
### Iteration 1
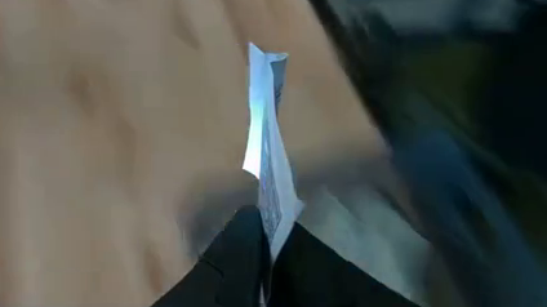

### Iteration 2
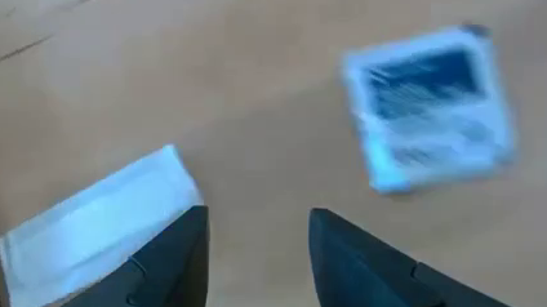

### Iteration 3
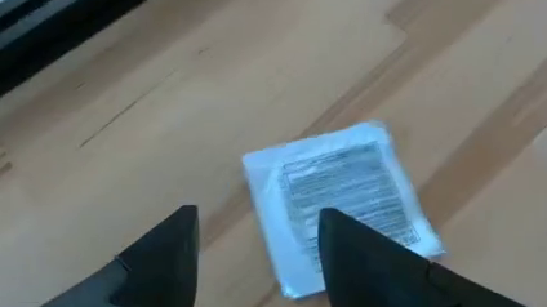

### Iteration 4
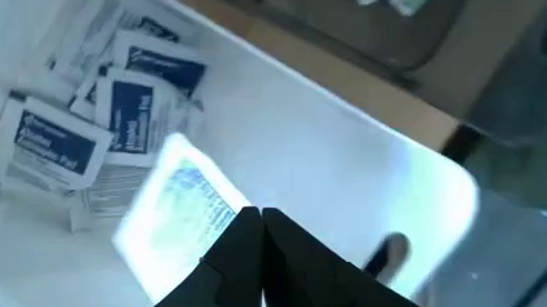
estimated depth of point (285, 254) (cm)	8.0
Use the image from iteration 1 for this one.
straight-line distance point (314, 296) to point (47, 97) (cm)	37.0
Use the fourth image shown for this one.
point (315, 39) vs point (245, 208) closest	point (245, 208)
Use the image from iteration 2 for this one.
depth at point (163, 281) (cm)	6.4
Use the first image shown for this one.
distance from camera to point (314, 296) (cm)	6.7
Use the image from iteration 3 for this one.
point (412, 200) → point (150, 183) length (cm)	9.7
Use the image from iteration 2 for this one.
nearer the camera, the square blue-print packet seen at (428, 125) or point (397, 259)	point (397, 259)
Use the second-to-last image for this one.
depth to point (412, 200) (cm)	15.6
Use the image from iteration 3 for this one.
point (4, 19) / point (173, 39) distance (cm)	7.1
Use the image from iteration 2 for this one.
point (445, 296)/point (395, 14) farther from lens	point (395, 14)
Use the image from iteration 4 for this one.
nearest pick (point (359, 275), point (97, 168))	point (359, 275)
